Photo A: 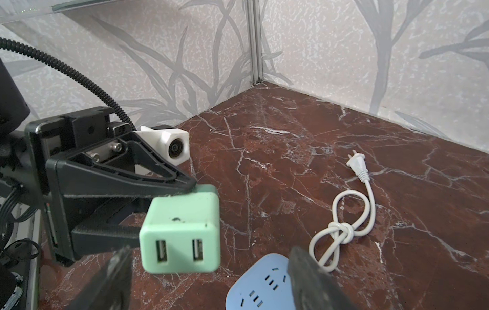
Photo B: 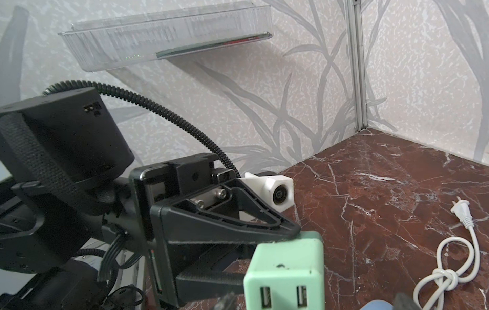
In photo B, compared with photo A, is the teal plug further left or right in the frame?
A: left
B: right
B
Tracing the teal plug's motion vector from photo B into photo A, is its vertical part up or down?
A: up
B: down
A
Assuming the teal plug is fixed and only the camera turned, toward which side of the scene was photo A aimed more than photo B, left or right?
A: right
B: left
A
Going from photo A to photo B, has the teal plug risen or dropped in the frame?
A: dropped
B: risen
A
